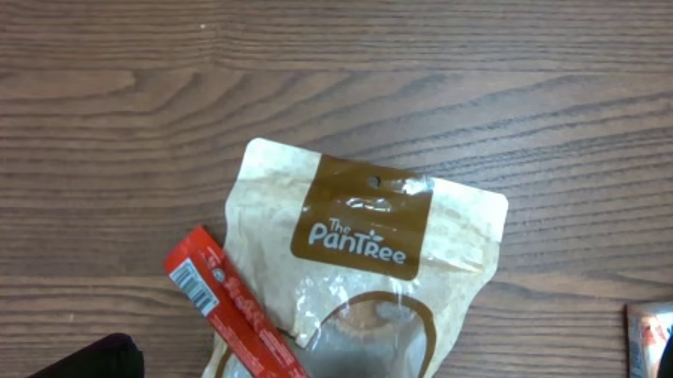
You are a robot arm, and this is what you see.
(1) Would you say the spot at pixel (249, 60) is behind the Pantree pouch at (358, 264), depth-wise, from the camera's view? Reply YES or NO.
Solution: YES
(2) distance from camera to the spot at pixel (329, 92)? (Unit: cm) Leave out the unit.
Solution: 29.3
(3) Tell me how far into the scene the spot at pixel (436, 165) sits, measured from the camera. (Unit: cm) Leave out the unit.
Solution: 28.4
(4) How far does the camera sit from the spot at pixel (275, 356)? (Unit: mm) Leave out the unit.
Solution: 259
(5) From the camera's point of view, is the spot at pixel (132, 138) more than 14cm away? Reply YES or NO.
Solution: YES
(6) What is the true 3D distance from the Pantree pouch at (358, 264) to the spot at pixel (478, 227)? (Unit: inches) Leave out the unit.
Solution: 2.8
